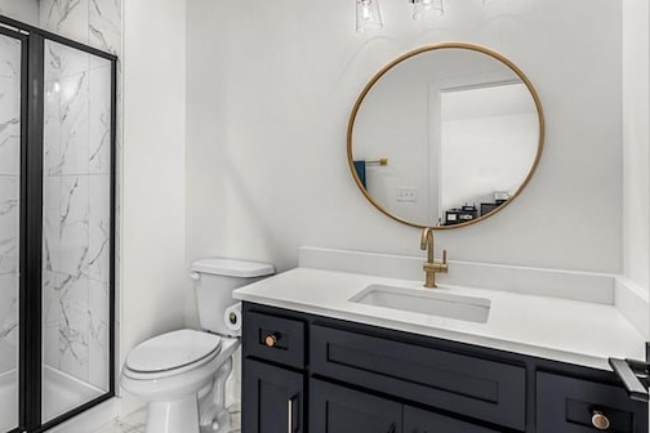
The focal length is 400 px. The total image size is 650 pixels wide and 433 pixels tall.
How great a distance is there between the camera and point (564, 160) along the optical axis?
1.52m

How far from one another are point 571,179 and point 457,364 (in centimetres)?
84

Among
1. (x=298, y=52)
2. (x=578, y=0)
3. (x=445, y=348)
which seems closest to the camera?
(x=445, y=348)

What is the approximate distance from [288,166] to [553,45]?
4.01ft

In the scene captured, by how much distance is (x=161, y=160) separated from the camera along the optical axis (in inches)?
86.1

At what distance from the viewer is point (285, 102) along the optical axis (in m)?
2.01

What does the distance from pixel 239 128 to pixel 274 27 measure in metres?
0.56

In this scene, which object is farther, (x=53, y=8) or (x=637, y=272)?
(x=53, y=8)

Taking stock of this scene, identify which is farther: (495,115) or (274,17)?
(274,17)

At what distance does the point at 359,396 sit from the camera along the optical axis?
130cm

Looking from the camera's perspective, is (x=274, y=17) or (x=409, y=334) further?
(x=274, y=17)

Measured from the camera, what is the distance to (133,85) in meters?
2.02

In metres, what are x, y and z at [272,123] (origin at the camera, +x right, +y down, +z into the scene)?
(-0.28, -0.50, 2.05)

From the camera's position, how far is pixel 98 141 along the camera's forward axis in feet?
6.51

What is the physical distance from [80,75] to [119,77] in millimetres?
182

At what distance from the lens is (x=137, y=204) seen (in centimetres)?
206

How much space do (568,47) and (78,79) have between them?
7.19 ft

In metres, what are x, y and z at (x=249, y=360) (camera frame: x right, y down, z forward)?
(-0.29, 0.54, 1.50)

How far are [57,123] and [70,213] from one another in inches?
18.1

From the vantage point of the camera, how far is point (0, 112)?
5.84 ft

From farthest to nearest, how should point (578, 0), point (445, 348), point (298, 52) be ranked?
1. point (298, 52)
2. point (578, 0)
3. point (445, 348)

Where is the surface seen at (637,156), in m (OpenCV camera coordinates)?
(0.95, -0.19, 1.28)

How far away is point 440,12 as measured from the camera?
1.66m
